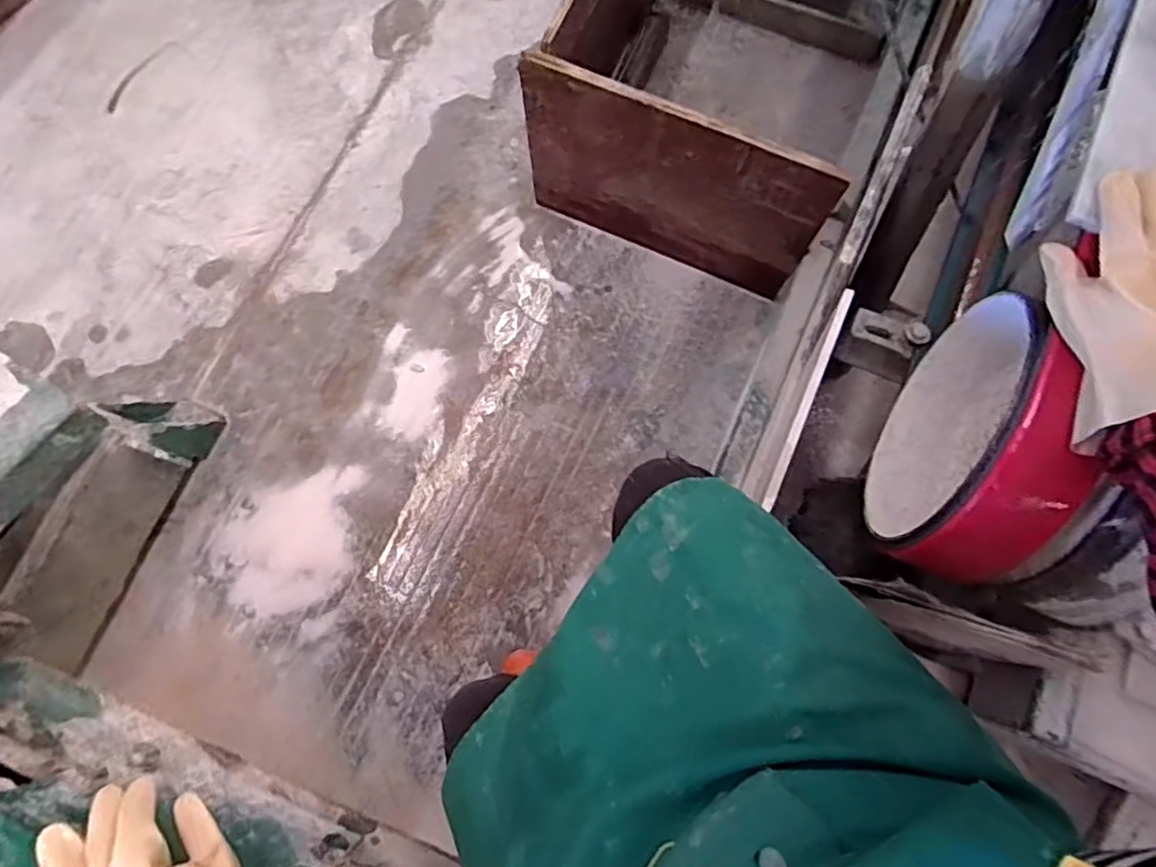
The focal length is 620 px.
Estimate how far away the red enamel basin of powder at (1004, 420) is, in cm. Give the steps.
Edges: (998, 292), (998, 582)
True span ≈ 28.8 cm
Span in the image = 582 - 292 = 290 px
Distance from the camera = focal length * true span / span in the image = 620 * 28.8 / 290 = 61.6 cm
